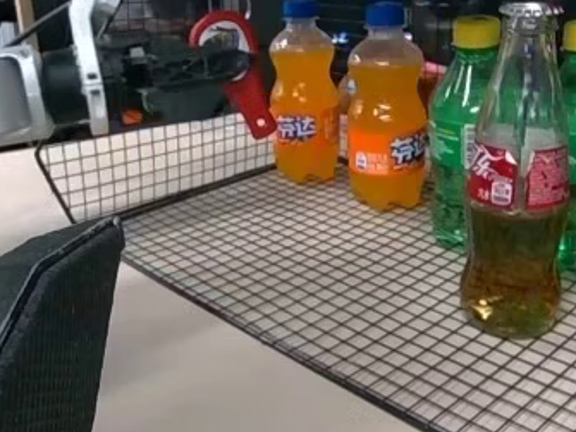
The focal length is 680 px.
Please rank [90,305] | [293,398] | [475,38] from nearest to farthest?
[90,305]
[293,398]
[475,38]

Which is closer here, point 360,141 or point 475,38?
point 475,38

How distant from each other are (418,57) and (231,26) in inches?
5.87

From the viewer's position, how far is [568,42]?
15.62 inches

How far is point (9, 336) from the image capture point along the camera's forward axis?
0.226ft

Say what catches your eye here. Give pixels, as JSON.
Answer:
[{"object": "clear bottle", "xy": [514, 195]}]

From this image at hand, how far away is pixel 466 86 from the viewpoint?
1.417 feet

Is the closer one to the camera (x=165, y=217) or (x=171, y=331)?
(x=171, y=331)

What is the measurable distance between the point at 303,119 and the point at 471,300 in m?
0.264

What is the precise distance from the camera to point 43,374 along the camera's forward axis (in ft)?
0.240

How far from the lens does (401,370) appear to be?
35.9 centimetres

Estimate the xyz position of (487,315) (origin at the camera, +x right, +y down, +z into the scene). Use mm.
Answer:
(111, 55, 381)

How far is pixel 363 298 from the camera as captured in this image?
42.6 centimetres

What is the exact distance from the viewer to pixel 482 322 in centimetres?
38.3

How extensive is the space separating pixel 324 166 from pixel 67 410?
0.544 metres

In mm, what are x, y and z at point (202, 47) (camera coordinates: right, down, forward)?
(-58, -114, 451)

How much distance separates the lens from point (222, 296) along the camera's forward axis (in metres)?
0.433

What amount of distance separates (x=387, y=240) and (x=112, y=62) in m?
0.231
